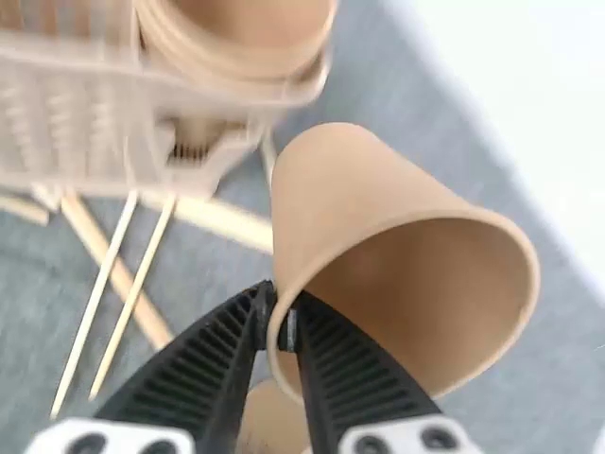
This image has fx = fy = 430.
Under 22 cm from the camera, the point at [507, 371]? no
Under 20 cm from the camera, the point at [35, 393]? no
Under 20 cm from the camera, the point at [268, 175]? no
